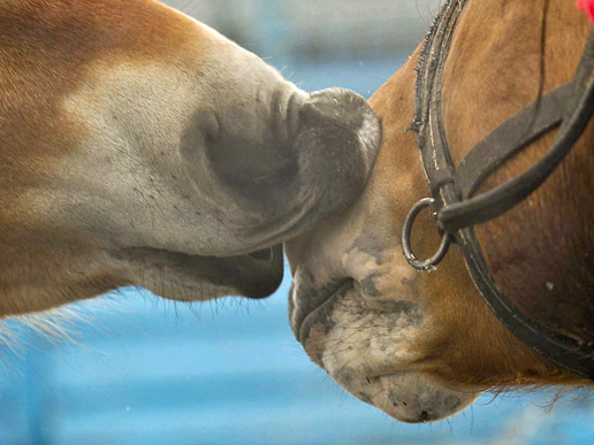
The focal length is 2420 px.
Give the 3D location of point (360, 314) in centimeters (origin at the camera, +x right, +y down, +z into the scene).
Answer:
(9, 12, 330)

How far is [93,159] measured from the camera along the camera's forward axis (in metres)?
3.25

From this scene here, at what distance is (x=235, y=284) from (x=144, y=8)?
414mm

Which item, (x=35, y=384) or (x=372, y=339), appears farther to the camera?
(x=35, y=384)

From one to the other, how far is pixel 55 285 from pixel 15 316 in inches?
5.4

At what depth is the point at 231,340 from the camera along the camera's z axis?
517 inches

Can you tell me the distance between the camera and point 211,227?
326 centimetres

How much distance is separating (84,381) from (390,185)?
9.86m

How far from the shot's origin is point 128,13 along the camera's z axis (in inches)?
134

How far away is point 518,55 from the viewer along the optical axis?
114 inches

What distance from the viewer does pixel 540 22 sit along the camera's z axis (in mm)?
2854

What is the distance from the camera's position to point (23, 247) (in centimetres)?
335

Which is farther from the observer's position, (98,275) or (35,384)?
(35,384)

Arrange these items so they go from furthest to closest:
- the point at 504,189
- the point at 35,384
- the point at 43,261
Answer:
the point at 35,384 > the point at 43,261 > the point at 504,189

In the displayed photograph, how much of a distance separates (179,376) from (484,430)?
175 centimetres

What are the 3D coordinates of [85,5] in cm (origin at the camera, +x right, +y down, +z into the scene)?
(-30, -31, 342)

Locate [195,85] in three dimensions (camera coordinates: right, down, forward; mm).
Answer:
(-137, -184, 3251)

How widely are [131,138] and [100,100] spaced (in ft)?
0.24

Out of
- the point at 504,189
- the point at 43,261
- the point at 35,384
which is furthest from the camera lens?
the point at 35,384

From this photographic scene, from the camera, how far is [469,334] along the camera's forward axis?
314cm

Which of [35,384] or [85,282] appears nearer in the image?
[85,282]

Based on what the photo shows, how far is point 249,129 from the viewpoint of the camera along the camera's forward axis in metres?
3.28

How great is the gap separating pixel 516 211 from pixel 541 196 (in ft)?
0.20
